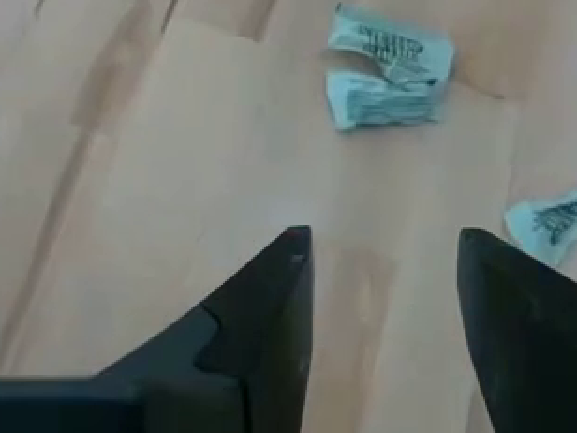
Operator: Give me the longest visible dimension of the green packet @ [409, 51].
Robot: 6.1 centimeters
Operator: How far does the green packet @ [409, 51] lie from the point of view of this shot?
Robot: 29.5 centimeters
